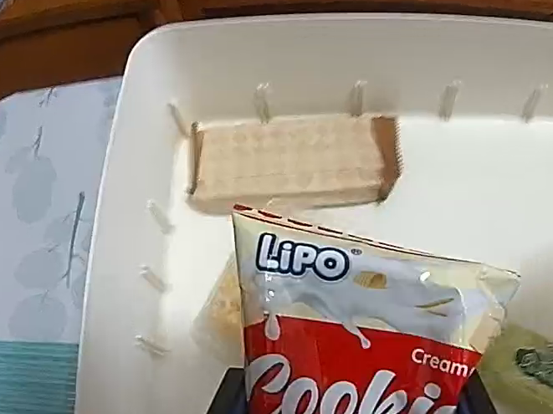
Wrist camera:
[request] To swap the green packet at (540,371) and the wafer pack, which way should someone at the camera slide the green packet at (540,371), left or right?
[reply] Left.
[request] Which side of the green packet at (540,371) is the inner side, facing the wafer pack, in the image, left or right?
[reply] Left.
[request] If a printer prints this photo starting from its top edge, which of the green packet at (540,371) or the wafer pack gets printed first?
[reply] The wafer pack.
